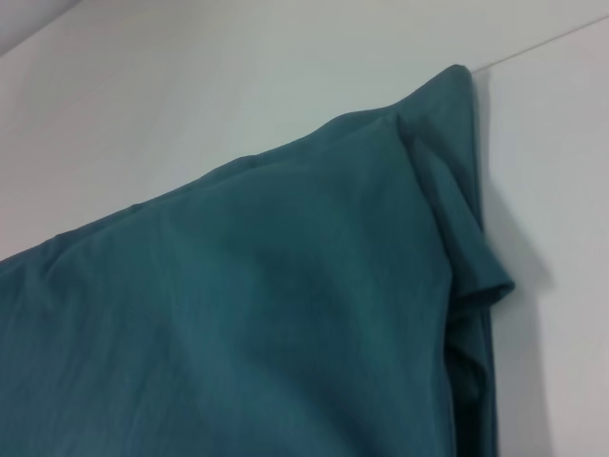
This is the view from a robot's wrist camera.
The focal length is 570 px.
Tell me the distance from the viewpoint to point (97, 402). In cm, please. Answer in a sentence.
Its depth is about 33.3 cm.
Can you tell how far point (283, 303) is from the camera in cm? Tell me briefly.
Close to 29.2 cm.
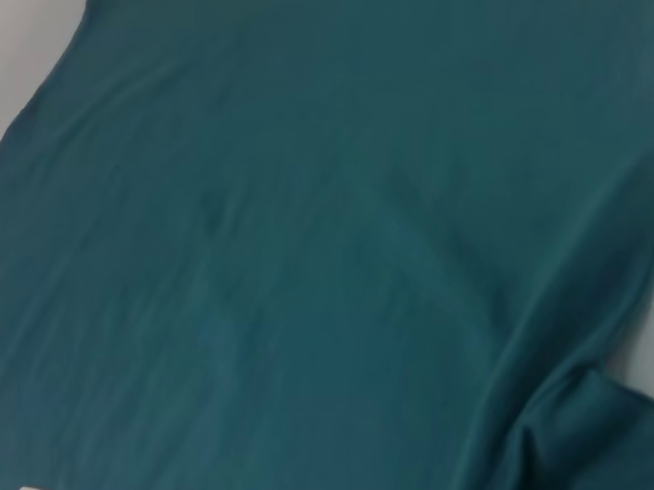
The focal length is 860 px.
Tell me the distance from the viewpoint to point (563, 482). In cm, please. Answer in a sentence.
Its depth is about 23.7 cm.
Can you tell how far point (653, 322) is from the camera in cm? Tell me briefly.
Close to 25.7 cm.
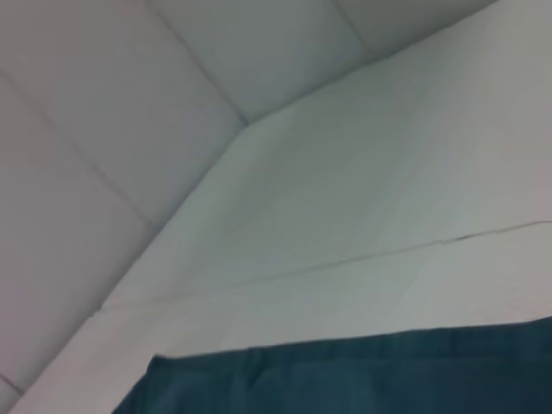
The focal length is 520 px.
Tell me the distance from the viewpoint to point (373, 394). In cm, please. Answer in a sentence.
Its depth is about 38.1 cm.
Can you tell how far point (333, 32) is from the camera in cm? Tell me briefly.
Close to 107.7 cm.
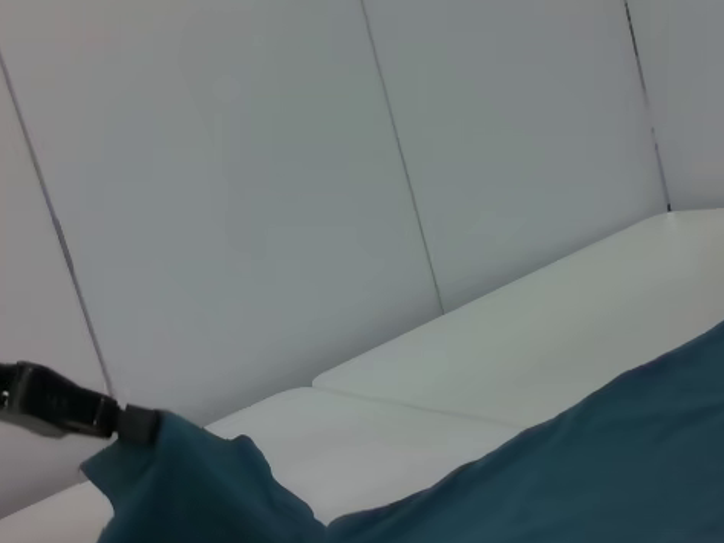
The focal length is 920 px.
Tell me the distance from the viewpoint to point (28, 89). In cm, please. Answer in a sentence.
Its depth is about 90.7 cm.
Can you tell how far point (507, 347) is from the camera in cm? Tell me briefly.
Close to 90.3 cm.
